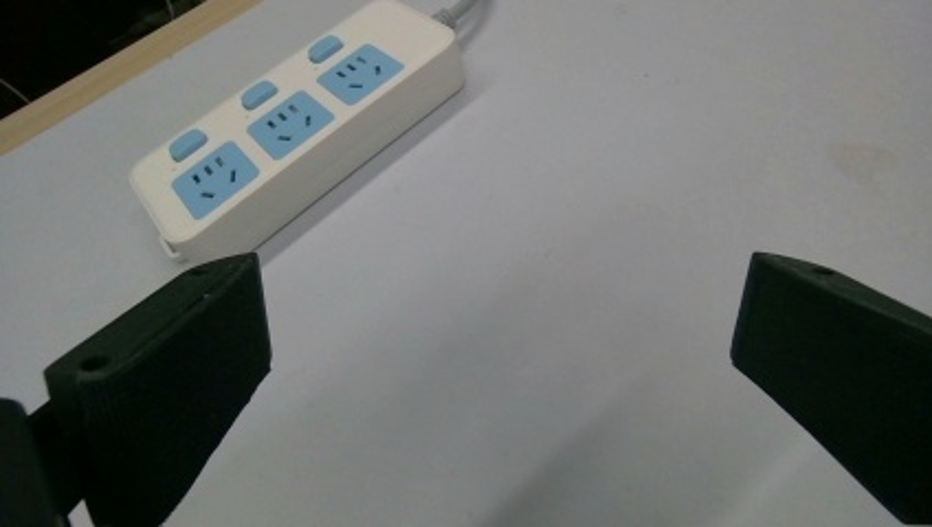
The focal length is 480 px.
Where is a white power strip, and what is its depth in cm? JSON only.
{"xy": [227, 181], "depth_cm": 21.1}
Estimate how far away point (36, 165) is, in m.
0.300
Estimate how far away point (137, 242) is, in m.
0.246
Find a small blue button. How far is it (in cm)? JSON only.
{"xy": [192, 139], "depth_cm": 22.8}
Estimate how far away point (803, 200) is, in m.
0.186
